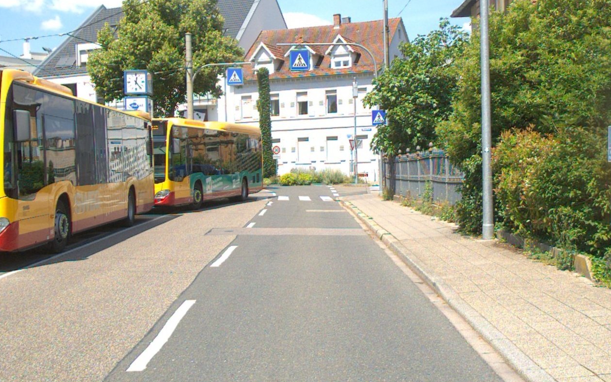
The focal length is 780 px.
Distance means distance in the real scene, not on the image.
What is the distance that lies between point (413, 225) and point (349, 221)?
13.2 ft

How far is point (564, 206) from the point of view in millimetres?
10057

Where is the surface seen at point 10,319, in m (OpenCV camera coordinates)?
(-2.99, 1.24, 8.02)

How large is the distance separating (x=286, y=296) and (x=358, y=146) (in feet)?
157

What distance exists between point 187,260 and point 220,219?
9787 mm

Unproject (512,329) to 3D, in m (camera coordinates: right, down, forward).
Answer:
(1.88, 1.20, 7.13)

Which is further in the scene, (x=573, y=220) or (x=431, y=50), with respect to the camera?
(x=431, y=50)

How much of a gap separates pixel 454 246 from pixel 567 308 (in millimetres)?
5277

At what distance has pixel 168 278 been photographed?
35.4 feet

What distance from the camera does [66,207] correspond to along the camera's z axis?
1461 cm

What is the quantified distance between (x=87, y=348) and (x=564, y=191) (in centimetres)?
635

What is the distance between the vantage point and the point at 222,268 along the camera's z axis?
1171 cm

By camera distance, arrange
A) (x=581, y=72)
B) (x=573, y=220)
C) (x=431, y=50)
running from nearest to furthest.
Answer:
(x=573, y=220) < (x=581, y=72) < (x=431, y=50)

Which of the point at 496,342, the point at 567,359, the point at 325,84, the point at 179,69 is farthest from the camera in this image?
the point at 325,84

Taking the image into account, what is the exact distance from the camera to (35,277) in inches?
443

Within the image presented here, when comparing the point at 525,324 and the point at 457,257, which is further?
the point at 457,257

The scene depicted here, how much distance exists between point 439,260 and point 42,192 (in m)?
6.58

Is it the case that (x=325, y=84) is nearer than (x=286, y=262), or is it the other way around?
(x=286, y=262)

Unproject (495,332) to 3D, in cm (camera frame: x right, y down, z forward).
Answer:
(172, 122, 710)

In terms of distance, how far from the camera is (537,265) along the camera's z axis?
10.4m

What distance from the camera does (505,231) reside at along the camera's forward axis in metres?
13.1

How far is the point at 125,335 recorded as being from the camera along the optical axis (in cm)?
722

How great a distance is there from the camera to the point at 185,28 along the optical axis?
43.1 m
